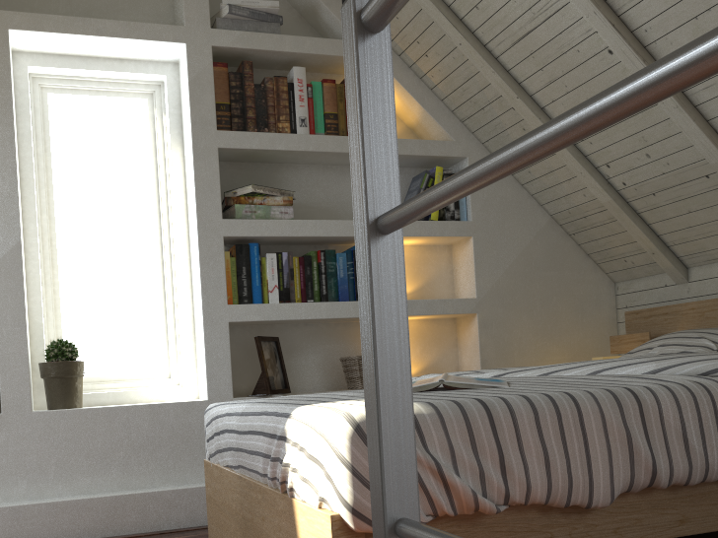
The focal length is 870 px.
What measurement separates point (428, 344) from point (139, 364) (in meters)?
1.20

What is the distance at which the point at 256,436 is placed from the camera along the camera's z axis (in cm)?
197

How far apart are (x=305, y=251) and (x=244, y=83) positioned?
69cm

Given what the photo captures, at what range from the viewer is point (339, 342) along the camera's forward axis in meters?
3.60

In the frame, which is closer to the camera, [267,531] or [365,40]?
[365,40]

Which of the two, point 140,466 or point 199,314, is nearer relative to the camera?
point 140,466

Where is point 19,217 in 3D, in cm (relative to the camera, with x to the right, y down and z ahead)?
(-117, -17, 308)

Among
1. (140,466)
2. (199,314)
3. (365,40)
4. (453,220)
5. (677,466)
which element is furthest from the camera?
(453,220)

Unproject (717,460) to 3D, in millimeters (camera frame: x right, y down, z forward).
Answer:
(705, 374, 1648)

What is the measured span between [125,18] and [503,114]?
1497 mm

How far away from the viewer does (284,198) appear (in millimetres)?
3410

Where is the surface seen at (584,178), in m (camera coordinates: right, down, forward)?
(0.86, -0.34, 3.33)

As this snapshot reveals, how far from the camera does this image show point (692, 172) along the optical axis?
2.96 metres

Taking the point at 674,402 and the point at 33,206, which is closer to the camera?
the point at 674,402

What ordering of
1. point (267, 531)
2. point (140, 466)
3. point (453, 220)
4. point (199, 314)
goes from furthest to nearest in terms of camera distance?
point (453, 220) → point (199, 314) → point (140, 466) → point (267, 531)

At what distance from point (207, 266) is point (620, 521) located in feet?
6.61

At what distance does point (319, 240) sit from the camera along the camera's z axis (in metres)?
3.53

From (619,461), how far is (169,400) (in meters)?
2.16

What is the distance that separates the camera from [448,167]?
3.84 metres

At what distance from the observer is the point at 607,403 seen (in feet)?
5.22

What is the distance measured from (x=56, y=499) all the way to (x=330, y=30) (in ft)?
6.92

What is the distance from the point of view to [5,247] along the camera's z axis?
305 centimetres

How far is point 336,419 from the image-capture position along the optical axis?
1.46 metres
